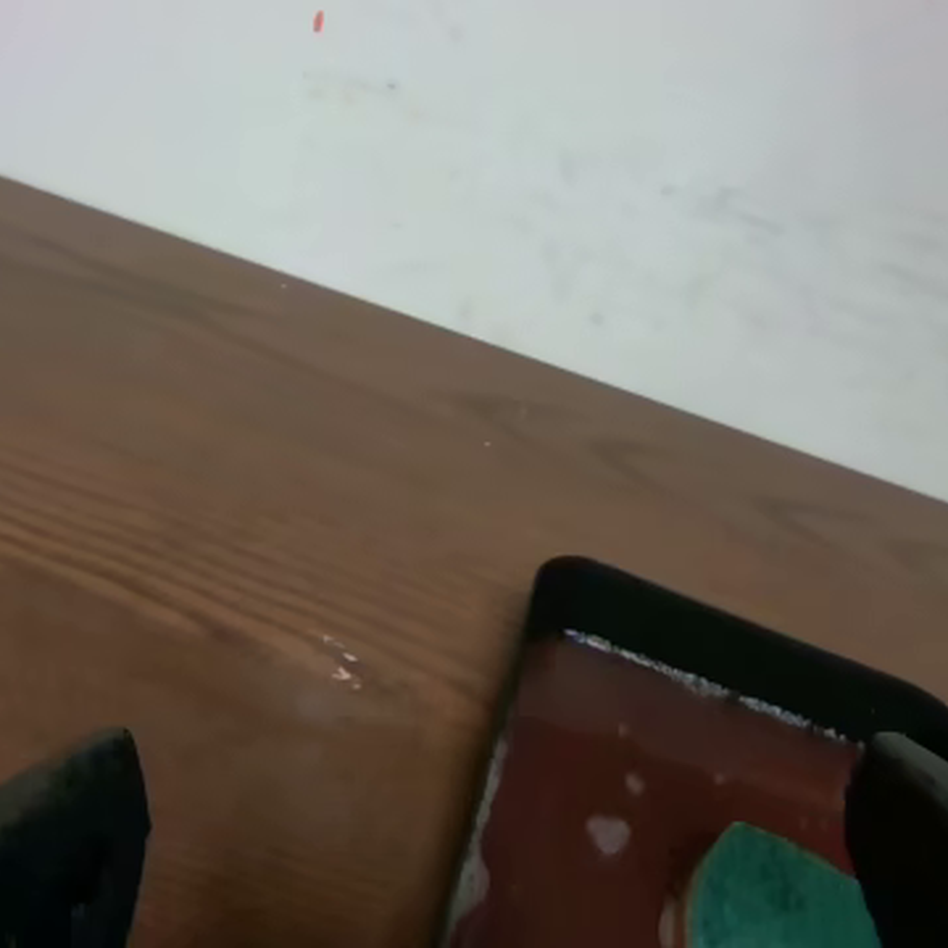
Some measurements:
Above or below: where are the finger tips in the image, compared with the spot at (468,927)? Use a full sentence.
In the image, the finger tips are above the spot at (468,927).
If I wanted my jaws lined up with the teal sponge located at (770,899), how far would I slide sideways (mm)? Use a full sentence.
Seen from the wrist camera, the teal sponge located at (770,899) is offset from the fingertips by 83 mm right.
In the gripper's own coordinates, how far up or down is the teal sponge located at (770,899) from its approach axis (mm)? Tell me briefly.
The gripper should go 155 mm down.
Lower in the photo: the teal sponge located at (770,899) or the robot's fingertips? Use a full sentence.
The teal sponge located at (770,899) is lower in the photo.
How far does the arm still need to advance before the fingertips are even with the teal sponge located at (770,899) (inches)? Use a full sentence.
Along where the gripper points, the separation between its tips and the teal sponge located at (770,899) is 4.1 in.
